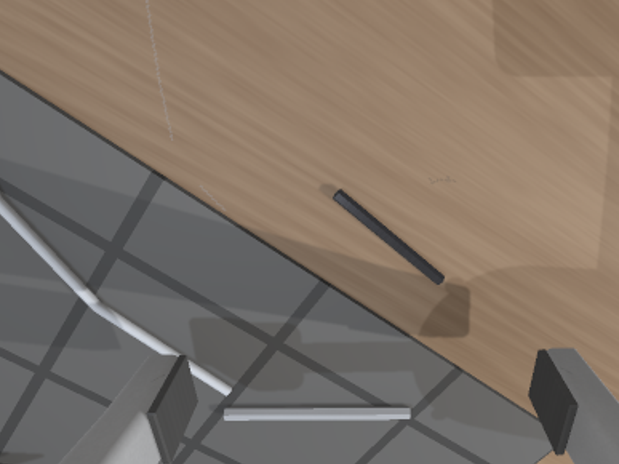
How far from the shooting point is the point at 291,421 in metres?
0.157

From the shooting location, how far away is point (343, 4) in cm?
10.6

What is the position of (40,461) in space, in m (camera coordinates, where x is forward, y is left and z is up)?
(0.176, 0.100, -0.088)

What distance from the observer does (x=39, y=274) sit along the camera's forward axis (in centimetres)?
14.4

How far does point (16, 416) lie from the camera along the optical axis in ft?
0.552

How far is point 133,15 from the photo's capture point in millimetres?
114

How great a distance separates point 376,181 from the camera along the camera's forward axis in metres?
0.122

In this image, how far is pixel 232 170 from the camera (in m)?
0.126

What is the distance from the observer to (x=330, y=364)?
14.5 cm

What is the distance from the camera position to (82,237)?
137mm
